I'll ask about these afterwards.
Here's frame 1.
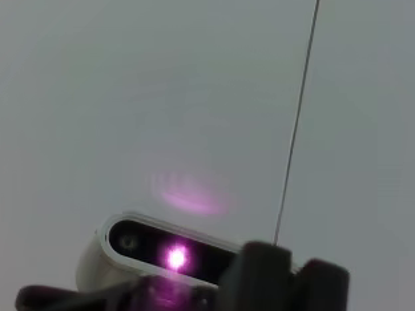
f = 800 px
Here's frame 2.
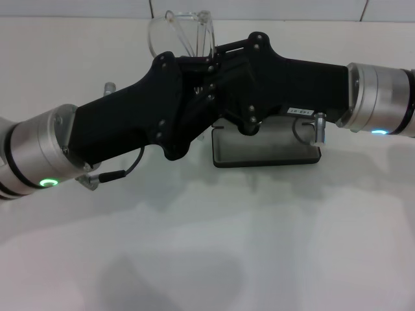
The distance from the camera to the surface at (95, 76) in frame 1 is 28.7 inches.
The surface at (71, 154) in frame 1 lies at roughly 28.4 inches from the camera.
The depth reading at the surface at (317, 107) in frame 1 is 28.9 inches.
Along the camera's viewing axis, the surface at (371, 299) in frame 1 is 28.3 inches out.
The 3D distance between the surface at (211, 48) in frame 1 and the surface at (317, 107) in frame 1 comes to 4.4 inches.
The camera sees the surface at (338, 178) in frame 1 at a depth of 28.7 inches.
